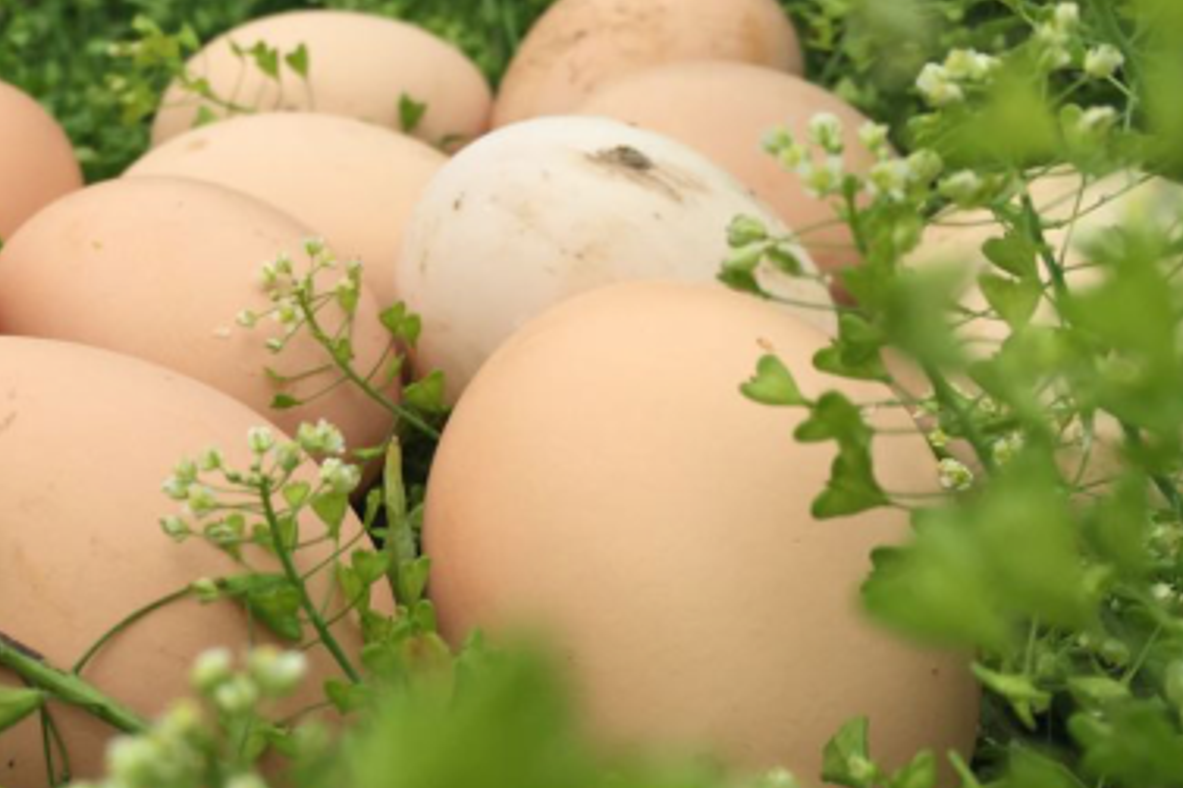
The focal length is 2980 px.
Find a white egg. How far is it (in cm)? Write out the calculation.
Position in the image: (566, 230)
Endpoints: (400, 268), (748, 193)
Span in the image = √((748 - 400)² + (268 - 193)²) = 356 px
Real span ≈ 4.0 cm
Distance = focal length · real span / span in the image = 2980 · 4.0 / 356 = 33.5 cm
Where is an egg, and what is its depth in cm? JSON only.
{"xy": [17, 538], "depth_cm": 28.0}
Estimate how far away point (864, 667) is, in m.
0.28
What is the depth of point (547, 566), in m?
0.28
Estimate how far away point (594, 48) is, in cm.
42.2
